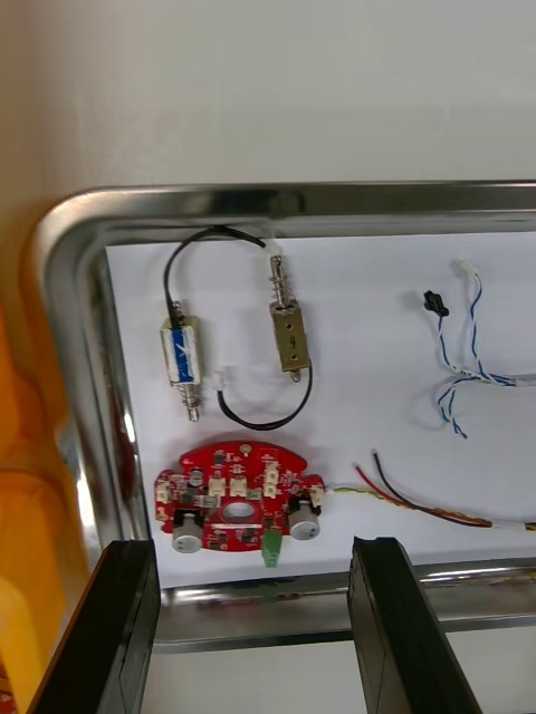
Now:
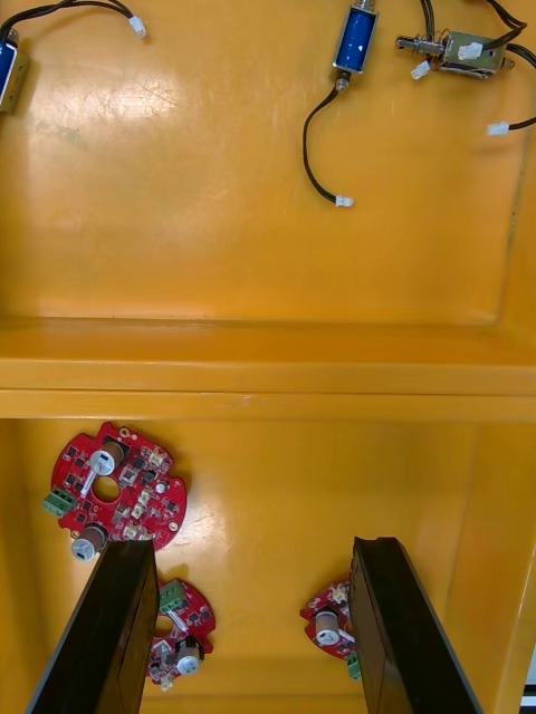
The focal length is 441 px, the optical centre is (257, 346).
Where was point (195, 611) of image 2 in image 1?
out of view
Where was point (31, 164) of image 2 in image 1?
out of view
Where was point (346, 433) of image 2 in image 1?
out of view
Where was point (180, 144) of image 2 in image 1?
out of view
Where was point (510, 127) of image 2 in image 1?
out of view
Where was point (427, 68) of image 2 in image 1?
out of view
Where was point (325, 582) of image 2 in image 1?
out of view
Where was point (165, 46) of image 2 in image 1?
out of view
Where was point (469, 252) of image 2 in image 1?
out of view
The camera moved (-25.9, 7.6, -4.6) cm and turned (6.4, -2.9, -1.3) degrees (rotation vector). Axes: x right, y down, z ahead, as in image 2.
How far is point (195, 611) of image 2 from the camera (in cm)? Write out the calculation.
Match in image 1: out of view, so can't triangulate
Estimated depth ≈ 31.8 cm
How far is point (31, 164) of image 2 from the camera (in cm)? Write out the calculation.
Match in image 1: out of view, so can't triangulate
Estimated depth ≈ 23.7 cm
